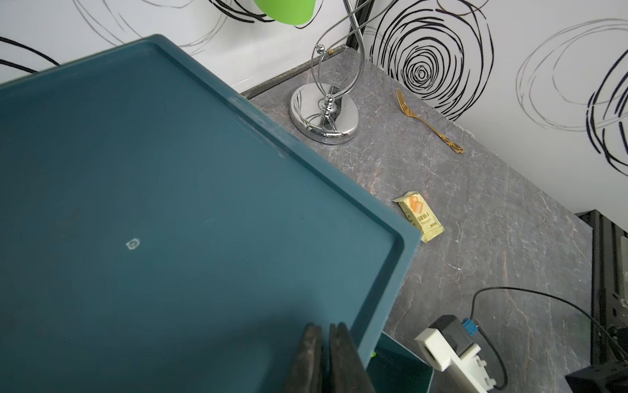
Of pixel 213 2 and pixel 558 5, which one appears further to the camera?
pixel 558 5

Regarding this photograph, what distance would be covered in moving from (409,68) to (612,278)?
61.6 cm

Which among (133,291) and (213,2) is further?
(213,2)

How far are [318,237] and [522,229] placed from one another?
54.5cm

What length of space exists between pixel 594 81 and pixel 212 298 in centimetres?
72.1

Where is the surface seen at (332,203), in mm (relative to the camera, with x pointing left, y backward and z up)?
(-10, -130, -3)

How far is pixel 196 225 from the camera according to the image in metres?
0.12

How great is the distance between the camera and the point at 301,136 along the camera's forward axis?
18.01 inches

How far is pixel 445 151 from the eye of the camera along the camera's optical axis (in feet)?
1.75

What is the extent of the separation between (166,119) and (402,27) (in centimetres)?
67.8

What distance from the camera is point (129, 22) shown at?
0.31m

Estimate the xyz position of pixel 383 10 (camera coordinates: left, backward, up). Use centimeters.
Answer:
(-17.2, -58.3, 42.4)

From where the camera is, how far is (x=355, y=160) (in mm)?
460

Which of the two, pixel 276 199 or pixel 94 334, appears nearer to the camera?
pixel 94 334

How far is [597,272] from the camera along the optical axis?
45.6cm

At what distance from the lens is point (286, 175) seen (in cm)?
13.4

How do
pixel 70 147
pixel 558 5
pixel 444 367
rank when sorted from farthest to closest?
1. pixel 558 5
2. pixel 444 367
3. pixel 70 147

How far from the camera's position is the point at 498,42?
0.51 m

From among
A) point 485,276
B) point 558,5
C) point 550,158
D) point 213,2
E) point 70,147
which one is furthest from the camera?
point 550,158

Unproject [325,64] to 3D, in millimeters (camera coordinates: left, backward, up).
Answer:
(-31, -591, 301)

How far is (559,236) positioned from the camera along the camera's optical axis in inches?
19.04

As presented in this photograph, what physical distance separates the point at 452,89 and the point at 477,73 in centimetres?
6.2

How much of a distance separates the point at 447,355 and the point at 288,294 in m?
0.22
